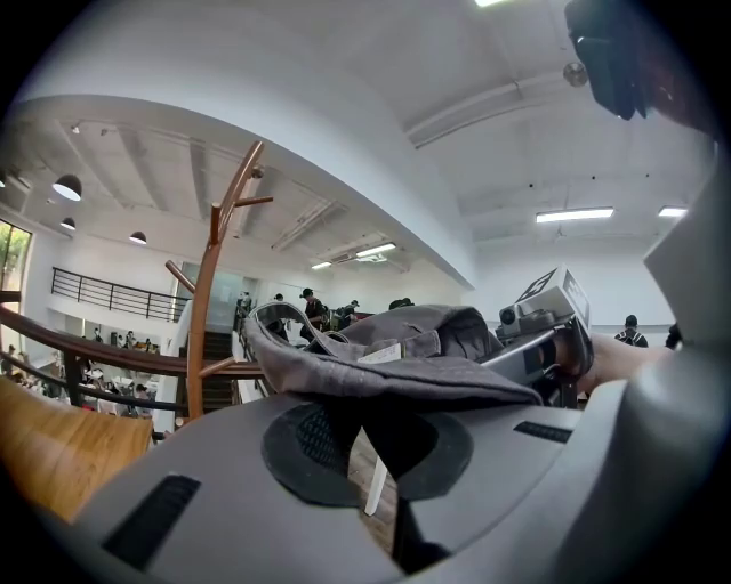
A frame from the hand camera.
Check whether the camera can see a peg. Return a boolean.
Answer:
True
Relative to the camera, is the surface at (x=505, y=183) farther off than the surface at (x=290, y=229)? Return a boolean.
Answer:
False
Where in the image do you see the coat rack, and how far from the camera (in feet)?
Answer:
(x=202, y=306), 0.8 ft
